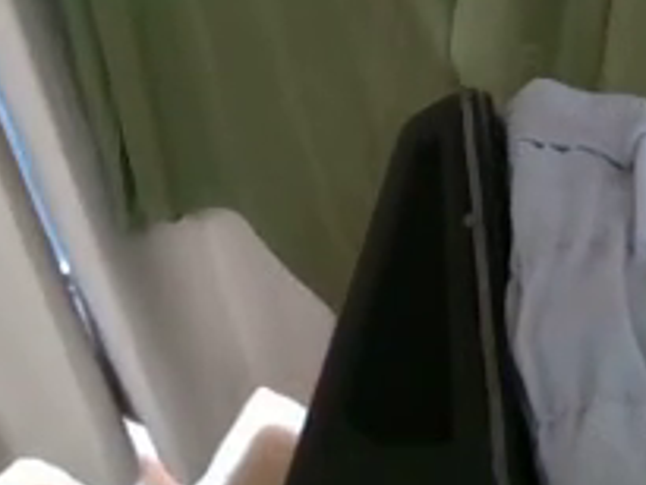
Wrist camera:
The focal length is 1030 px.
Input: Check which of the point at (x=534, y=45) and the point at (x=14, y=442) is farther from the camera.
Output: The point at (x=14, y=442).
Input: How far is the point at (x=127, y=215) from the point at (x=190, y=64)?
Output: 18.4 centimeters.
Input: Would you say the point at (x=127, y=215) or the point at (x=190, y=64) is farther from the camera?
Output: The point at (x=127, y=215).
